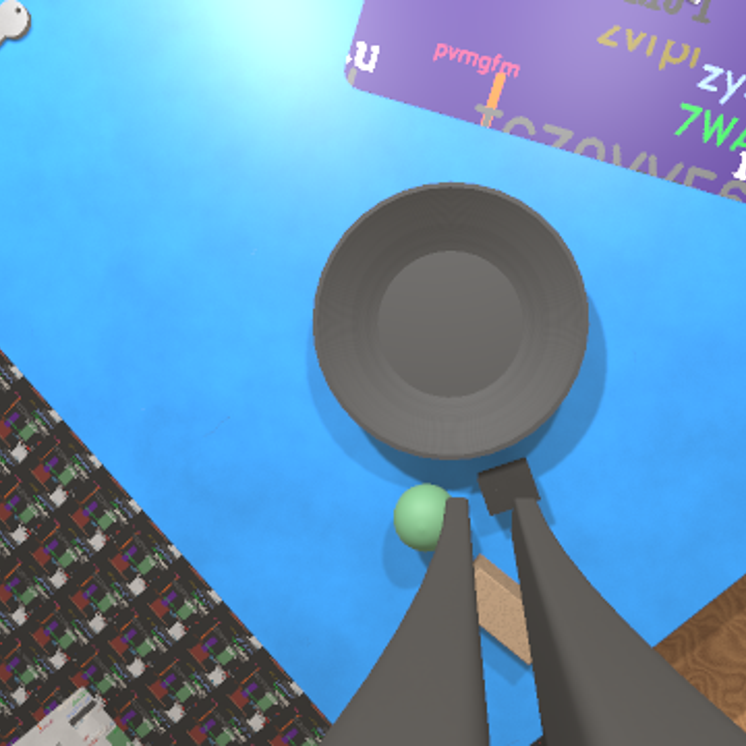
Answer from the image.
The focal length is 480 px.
Quick one: gripper-relative move to the box @ (500, 608), all three components?
right: 0.023 m, then down: 0.165 m, then forward: 0.129 m

Do I correct left or right to get aligned with the block @ (506, 485)?
right

need the TCP aimed at the ball @ (421, 517), camera frame up or down?
down

What is the depth gap between the gripper fingertips and the plate @ (450, 320), along the approach direction only?
about 0.202 m

tool tip to point (527, 268), distance please
about 0.208 m

After going 0.2 m forward, am I still short of the block @ (506, 485)? Answer yes or no.
no

am I lined up on point (320, 295) to within 0.037 m
Answer yes or no.
no

Quick check: fingertips to the ball @ (421, 517), along the approach axis, how far?
about 0.135 m

